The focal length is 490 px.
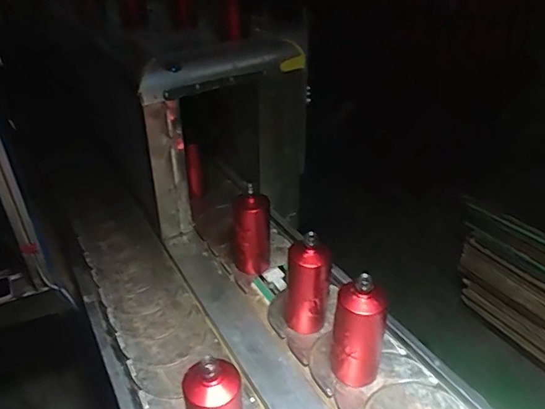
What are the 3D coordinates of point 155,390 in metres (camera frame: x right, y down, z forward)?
(-0.216, 0.342, 0.882)

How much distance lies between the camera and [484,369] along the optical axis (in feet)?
6.074

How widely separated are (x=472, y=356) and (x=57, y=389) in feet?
5.000

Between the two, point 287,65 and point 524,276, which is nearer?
point 287,65

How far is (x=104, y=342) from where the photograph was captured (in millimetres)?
975

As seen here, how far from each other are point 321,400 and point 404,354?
7.62 inches

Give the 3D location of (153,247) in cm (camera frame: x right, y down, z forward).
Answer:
(-30.9, 11.2, 124.4)

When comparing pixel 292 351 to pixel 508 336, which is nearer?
pixel 292 351

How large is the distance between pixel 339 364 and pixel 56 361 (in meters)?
1.211

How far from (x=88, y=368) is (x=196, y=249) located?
764 mm

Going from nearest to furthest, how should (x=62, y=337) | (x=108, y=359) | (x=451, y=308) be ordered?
(x=108, y=359) < (x=62, y=337) < (x=451, y=308)

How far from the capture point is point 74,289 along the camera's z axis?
45.78 inches

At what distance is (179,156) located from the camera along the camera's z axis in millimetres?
1172

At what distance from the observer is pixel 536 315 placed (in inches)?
67.05

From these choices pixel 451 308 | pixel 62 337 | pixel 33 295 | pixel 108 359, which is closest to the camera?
pixel 108 359

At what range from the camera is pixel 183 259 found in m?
1.206

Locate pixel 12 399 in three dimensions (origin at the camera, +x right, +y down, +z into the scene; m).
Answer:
(-0.893, 0.669, 1.610)

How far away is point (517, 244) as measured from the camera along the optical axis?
1.686 m

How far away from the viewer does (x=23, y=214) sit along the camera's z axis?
45.77 inches

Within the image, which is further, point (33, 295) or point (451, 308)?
point (451, 308)

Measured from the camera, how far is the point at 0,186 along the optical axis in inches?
42.24

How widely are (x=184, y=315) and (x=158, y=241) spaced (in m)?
0.279

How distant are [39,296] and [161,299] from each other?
1.010ft
